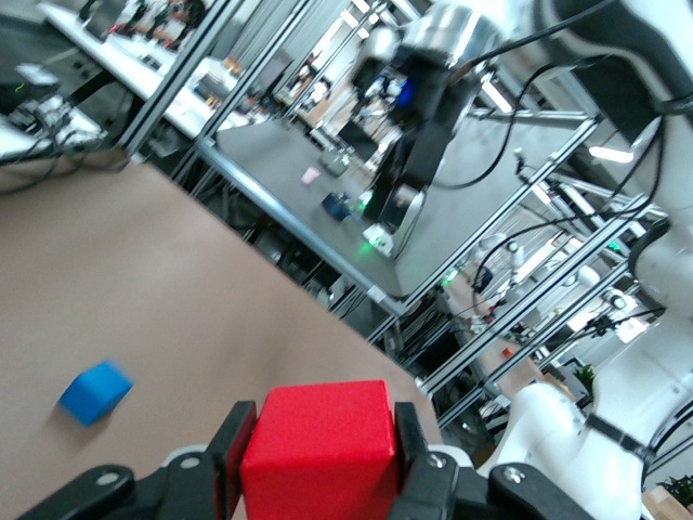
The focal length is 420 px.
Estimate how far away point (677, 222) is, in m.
0.506
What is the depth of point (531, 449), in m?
0.682
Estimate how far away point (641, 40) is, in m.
0.395
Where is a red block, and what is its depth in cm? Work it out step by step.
Pixel: (318, 440)
Edge pixels: (246, 450), (396, 450)
Span in the image = 396 - 246 = 150 px
Actual span ≈ 4.7 cm
Depth = focal length × actual span / span in the image = 420 × 4.7 / 150 = 13.2 cm
